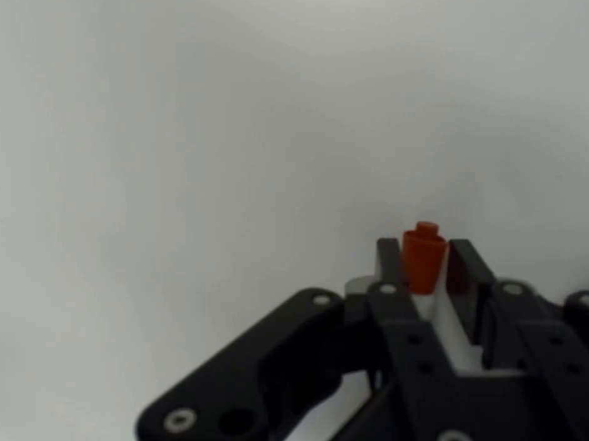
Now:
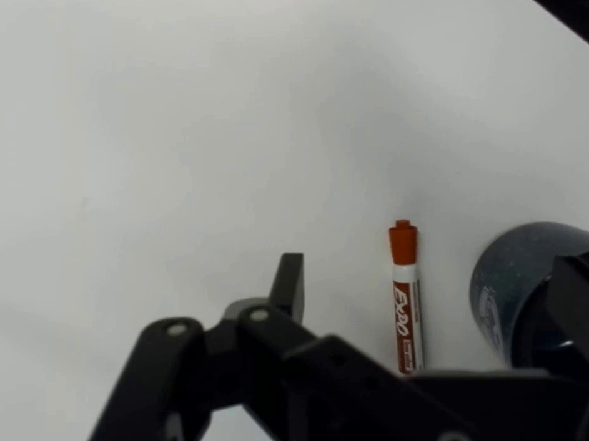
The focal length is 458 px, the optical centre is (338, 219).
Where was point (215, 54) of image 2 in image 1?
out of view
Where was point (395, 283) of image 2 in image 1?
hidden
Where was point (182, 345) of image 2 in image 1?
on the gripper
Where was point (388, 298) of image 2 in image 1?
hidden
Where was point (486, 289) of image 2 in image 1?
hidden
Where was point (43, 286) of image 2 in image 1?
out of view
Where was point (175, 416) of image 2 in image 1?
on the gripper
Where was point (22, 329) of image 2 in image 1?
out of view
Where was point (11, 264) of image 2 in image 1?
out of view
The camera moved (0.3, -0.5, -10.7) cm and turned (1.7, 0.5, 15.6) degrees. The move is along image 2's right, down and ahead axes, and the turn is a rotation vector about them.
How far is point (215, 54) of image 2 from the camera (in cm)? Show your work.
In image 1: out of view, so can't triangulate
Depth ≈ 28.5 cm
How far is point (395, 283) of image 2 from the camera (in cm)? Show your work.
In image 1: hidden, so can't triangulate
Depth ≈ 30.2 cm
